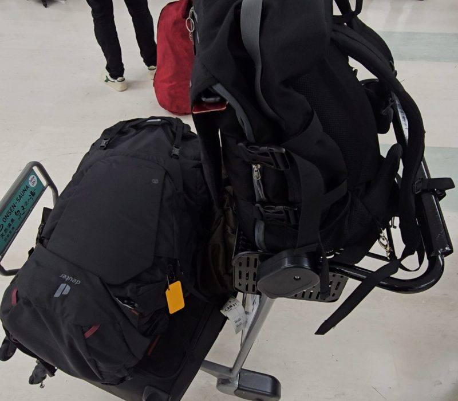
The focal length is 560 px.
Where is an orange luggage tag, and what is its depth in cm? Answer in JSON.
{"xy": [174, 297], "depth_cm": 115.2}
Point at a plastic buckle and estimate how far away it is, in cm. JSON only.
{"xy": [265, 156], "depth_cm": 79.3}
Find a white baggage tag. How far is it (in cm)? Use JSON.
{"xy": [235, 314], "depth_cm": 123.3}
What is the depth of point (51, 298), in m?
1.02
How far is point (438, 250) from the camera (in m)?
0.84
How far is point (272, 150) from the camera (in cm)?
77.9
